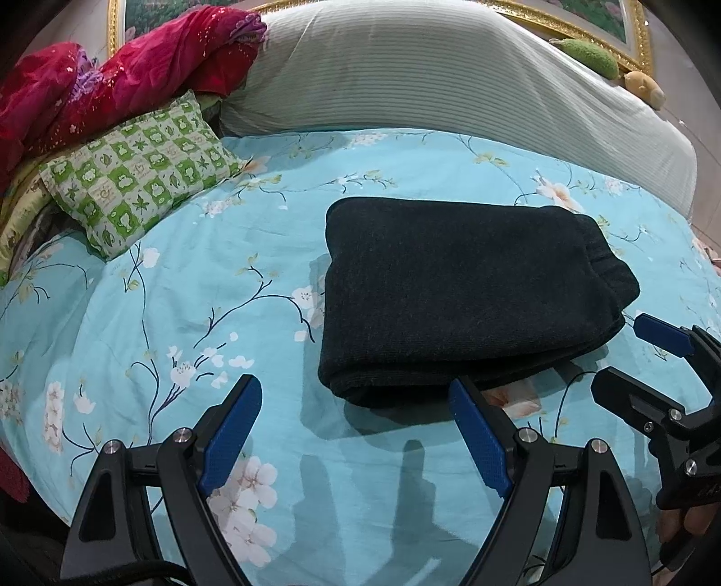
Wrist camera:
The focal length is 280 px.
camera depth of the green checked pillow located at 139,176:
0.286 meters
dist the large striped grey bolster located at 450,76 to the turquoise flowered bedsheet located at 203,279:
0.570 meters
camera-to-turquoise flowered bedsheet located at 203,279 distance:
0.243 meters
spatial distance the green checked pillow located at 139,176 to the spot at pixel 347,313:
0.397 meters
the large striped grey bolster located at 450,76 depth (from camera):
0.397 meters
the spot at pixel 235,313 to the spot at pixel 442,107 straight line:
0.547 meters
